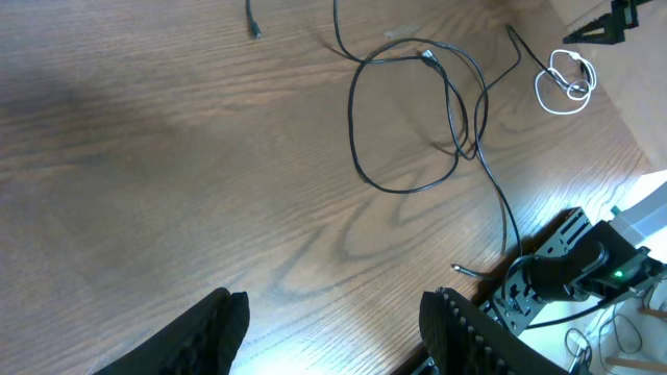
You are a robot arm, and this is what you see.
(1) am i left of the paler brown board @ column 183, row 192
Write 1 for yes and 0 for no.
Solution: 0
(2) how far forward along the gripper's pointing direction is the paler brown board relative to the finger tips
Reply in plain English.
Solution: 26.9 centimeters or so.
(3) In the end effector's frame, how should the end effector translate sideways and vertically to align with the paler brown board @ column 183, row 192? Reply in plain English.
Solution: Move the gripper 17.2 centimeters left and 10.0 centimeters down.
